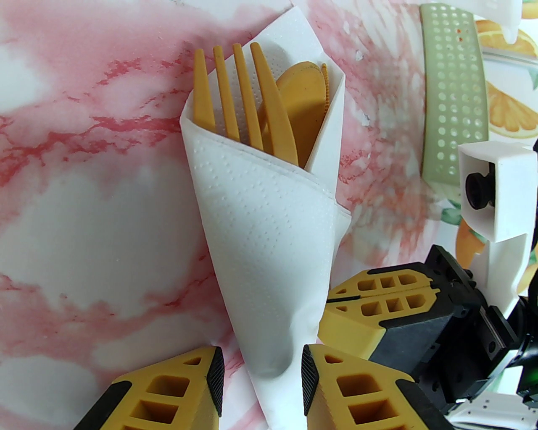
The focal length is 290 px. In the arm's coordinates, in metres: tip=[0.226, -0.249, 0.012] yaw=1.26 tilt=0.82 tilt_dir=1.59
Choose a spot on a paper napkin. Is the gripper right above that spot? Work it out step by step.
Paper napkin: pixel (260, 235)
Spot straight below the gripper: (246, 347)
Error right in the picture ~ -0.007 m (as if seen from straight overhead; perspective puts the point's pixel right of the landing spot)
Error up in the picture ~ 0.046 m
Picture right, in the arm's axes = (cos(yaw), sin(yaw)) = (cos(1.26), sin(1.26)) = (0.306, 0.952)
Picture up, in the arm's axes = (-sin(yaw), cos(yaw)) = (-0.952, 0.306)
Move = error right * picture right + error up * picture up = -0.007 * (0.306, 0.952) + 0.046 * (-0.952, 0.306) = (-0.046, 0.007) m
Target = tip + move = (0.226, -0.249) + (-0.046, 0.007) = (0.180, -0.242) m
Distance to move = sqrt((-0.046)**2 + 0.007**2) = 0.047 m
Lined up (within 0.02 m)? 0.047 >= 0.02, so no
